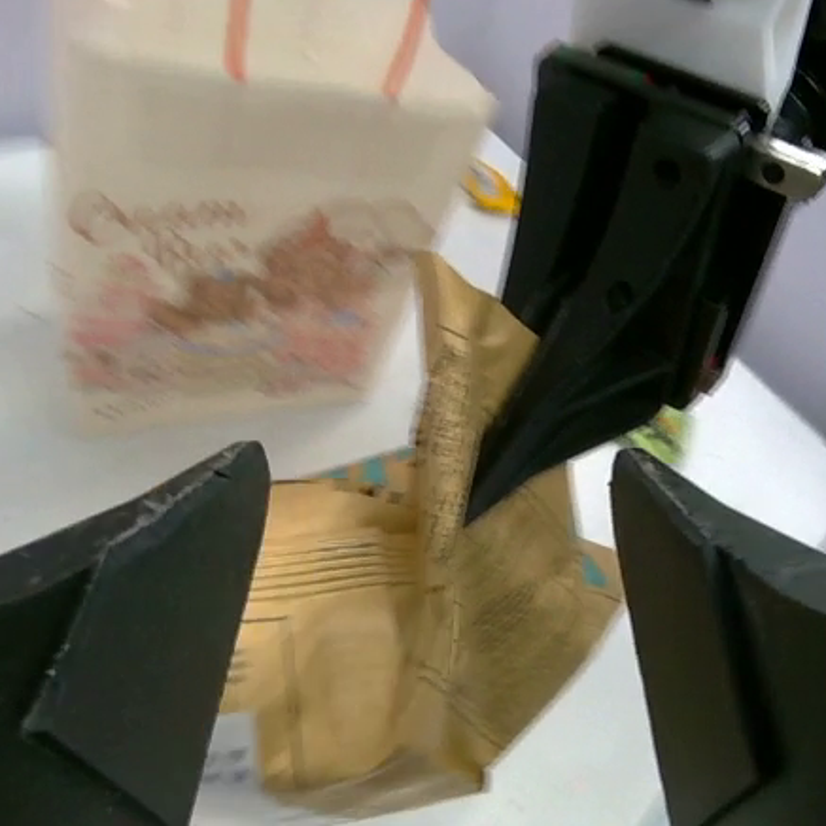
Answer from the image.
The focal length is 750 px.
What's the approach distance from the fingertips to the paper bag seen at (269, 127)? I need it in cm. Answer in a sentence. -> The forward distance from the fingertips along the gripper's axis to the paper bag seen at (269, 127) is 22.7 cm.
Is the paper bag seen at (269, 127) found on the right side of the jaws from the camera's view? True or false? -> False.
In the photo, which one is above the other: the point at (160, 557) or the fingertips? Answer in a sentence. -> The fingertips appear above the point at (160, 557) in the photo.
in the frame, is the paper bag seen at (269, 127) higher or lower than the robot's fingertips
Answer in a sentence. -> The paper bag seen at (269, 127) is higher in the frame.
